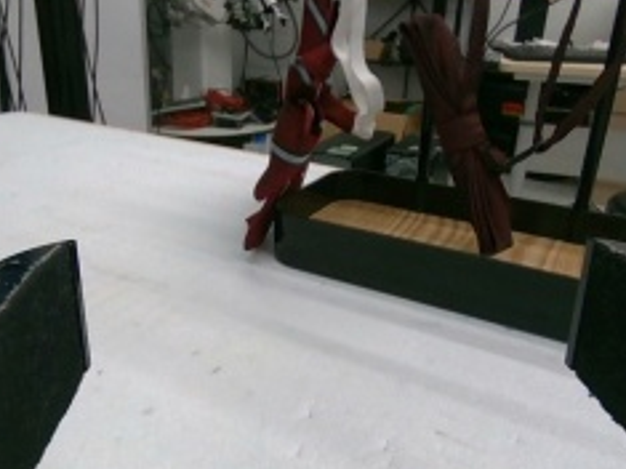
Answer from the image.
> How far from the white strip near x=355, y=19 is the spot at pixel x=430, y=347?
168 mm
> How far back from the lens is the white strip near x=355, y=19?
300 mm
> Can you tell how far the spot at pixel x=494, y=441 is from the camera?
195 mm
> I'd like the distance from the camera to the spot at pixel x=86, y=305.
261 mm
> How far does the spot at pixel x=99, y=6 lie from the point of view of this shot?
2253 mm
